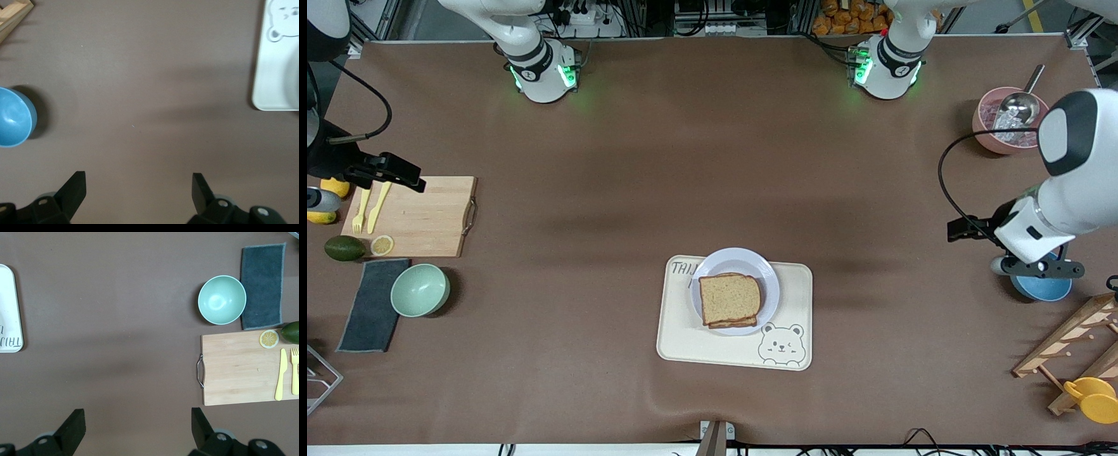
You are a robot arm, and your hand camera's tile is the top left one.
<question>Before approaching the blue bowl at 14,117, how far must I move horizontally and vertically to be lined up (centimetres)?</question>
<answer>left: 32, up: 3</answer>
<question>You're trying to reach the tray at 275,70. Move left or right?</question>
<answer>right</answer>
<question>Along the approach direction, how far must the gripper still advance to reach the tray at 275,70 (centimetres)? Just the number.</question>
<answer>26</answer>
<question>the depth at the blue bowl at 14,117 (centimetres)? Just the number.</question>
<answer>43</answer>
